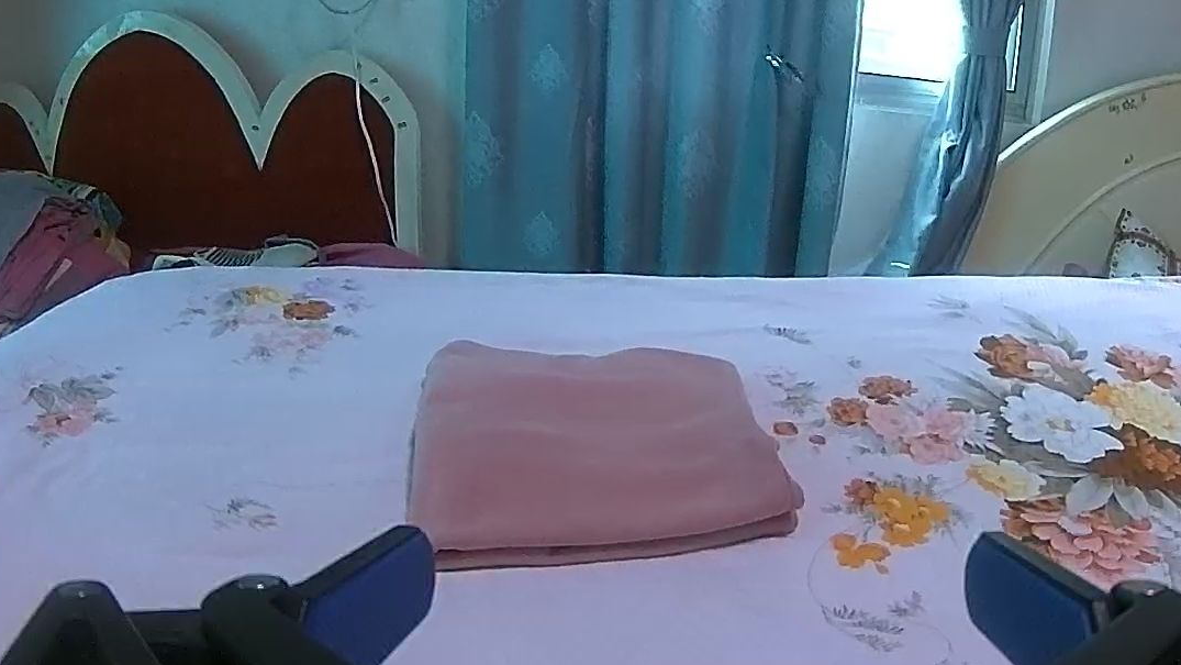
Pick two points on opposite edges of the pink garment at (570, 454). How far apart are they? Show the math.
Real span: about 22.9 cm
Edges: (412, 454), (778, 454)
Span in the image = 778 - 412 = 366 px
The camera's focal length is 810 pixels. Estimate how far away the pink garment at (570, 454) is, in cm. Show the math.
Depth = focal length * real span / span in the image = 810 * 22.9 / 366 = 50.7 cm
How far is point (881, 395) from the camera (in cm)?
64.9
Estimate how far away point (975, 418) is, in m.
0.62
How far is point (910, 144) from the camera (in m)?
1.79
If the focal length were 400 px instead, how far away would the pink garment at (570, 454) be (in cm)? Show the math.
Depth = focal length * real span / span in the image = 400 * 22.9 / 366 = 25.0 cm
